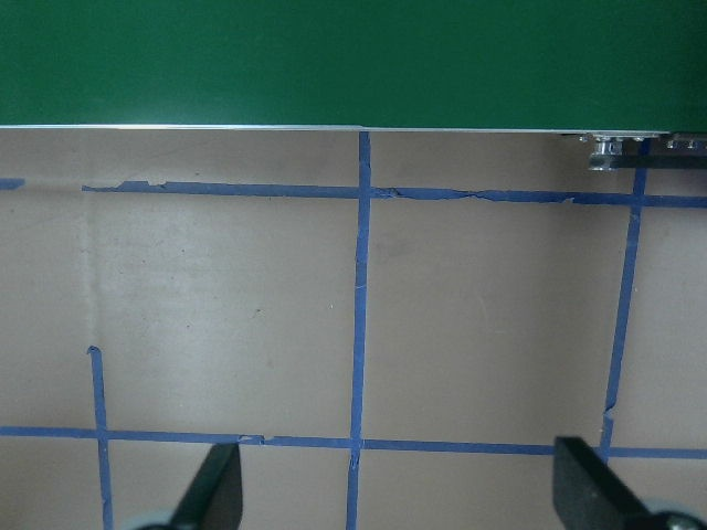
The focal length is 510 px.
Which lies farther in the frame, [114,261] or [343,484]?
[343,484]

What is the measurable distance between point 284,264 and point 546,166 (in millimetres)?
245

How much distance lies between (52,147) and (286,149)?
206 millimetres

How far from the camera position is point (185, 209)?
45.7 cm

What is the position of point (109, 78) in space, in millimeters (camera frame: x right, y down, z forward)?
(-177, -134, 370)

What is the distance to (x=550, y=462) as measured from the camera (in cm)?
49.5

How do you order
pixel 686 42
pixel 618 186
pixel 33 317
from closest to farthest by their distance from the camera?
pixel 686 42, pixel 618 186, pixel 33 317

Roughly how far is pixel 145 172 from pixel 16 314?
0.185m

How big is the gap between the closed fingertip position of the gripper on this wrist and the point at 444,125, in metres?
0.266

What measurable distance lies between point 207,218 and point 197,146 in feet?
0.206

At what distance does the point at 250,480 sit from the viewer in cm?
50.5

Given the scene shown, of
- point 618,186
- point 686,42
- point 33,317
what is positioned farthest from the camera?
point 33,317

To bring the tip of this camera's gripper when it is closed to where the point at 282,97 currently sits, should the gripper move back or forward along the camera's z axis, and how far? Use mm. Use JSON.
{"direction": "forward", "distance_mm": 209}

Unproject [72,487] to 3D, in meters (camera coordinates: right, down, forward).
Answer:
(-0.283, 0.222, 0.511)

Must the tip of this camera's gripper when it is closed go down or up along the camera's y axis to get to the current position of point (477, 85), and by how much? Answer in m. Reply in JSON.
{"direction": "up", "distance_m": 0.185}

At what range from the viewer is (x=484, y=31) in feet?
1.182

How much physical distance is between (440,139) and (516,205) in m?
0.089

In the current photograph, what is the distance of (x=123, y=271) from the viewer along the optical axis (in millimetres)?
469

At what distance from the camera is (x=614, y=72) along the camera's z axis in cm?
36.1

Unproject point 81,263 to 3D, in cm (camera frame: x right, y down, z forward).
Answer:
(-25.1, -0.2, 46.8)

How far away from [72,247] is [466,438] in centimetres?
40.8

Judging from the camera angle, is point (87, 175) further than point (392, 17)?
Yes

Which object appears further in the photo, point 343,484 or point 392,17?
point 343,484

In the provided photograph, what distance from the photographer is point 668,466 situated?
0.493 meters

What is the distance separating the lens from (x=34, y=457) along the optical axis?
0.506m

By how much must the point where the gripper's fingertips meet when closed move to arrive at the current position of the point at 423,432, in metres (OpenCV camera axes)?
(0.053, 0.103, 0.332)

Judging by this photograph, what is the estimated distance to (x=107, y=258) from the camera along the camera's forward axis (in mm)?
467
